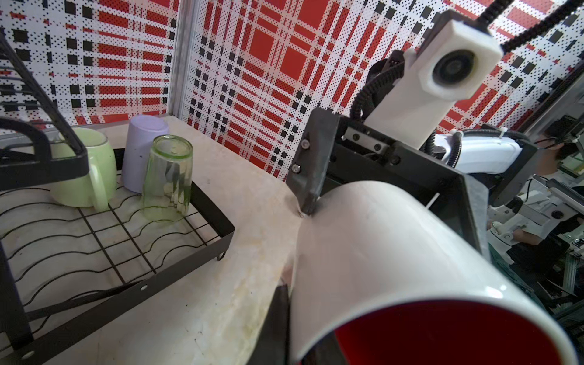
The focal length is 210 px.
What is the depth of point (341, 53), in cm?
59.7
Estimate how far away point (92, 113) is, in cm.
57.2
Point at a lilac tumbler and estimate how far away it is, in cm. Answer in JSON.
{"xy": [147, 127], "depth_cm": 37.3}
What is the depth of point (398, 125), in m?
0.17
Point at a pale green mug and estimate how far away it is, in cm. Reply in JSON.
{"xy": [88, 190], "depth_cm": 32.9}
